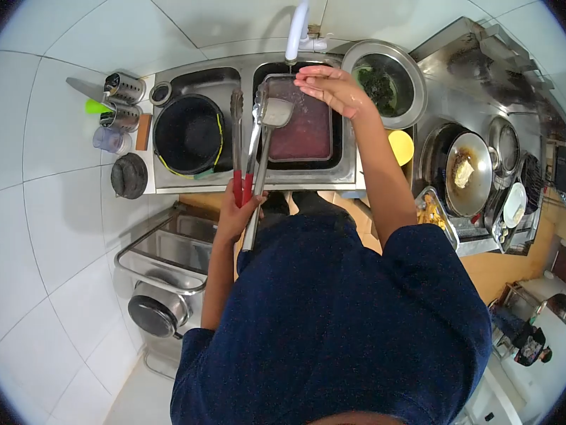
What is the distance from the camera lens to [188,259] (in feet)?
3.86

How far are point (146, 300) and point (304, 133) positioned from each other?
0.90 m

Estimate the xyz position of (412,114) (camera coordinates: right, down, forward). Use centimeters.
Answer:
(42.0, -31.9, 56.2)

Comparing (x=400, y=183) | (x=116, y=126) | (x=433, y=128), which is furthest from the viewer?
(x=433, y=128)

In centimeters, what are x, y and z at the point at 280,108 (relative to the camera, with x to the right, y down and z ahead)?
(-0.9, -34.9, 67.3)

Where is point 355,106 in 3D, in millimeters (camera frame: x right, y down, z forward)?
(143, -208, 374)

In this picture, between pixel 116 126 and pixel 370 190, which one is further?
pixel 116 126

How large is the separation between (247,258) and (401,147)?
0.56 meters

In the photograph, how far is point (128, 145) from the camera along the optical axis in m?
0.68

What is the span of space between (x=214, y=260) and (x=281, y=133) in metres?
0.54

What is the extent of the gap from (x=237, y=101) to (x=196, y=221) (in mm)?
1189

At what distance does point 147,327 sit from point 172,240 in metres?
0.55

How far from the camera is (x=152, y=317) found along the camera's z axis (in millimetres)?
688

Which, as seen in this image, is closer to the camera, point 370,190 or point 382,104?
point 370,190

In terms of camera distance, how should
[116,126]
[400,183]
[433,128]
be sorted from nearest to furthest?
1. [400,183]
2. [116,126]
3. [433,128]

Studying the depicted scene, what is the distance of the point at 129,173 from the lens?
0.69m

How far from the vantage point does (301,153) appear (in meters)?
0.81

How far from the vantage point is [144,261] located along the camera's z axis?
0.83 m

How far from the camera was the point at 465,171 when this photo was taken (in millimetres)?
638

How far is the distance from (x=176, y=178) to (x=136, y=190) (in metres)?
0.19

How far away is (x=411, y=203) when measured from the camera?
0.36 meters

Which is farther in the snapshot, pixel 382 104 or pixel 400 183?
pixel 382 104

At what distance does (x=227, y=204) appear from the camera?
0.46 m
